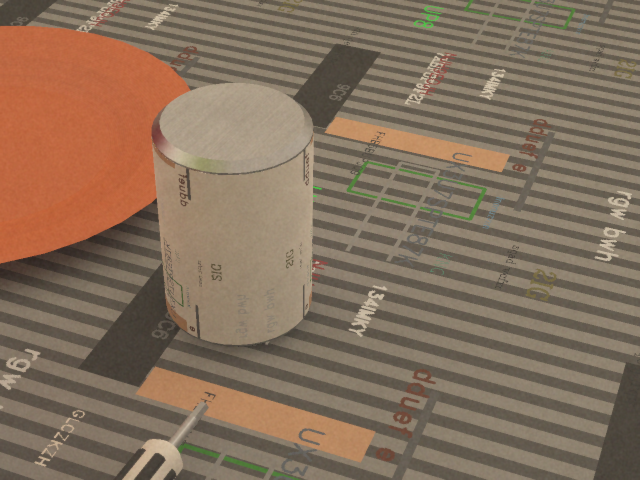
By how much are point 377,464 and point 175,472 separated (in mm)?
89

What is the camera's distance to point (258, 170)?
0.526 meters

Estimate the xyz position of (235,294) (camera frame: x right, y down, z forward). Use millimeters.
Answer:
(-40, 26, 566)

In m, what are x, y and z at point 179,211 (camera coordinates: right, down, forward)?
(-0.064, -0.013, 0.546)

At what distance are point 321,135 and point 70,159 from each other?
0.152 m

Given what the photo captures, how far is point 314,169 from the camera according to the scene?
71.3 centimetres

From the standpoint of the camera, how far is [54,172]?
70.1 centimetres

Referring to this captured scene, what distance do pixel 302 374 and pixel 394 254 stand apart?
0.105 metres

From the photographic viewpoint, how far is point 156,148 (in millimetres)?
540

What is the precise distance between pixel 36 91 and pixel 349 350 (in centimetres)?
30.5

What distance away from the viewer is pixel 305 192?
55.6 centimetres

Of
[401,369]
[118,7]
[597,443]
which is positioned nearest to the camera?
[597,443]

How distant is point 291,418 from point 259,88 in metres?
0.156

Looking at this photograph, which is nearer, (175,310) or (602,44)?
(175,310)

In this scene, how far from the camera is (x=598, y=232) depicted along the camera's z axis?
0.668 meters

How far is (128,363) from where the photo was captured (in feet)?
1.908

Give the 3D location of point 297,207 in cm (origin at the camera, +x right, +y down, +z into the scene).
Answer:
(-1.0, -1.5, 55.4)

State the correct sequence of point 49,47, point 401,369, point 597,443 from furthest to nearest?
point 49,47, point 401,369, point 597,443

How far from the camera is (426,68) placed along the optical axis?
0.809 m

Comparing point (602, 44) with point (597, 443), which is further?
point (602, 44)

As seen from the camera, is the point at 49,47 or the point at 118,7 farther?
the point at 118,7

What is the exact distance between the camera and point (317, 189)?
0.697 meters

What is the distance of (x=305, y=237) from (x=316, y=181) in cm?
13.5
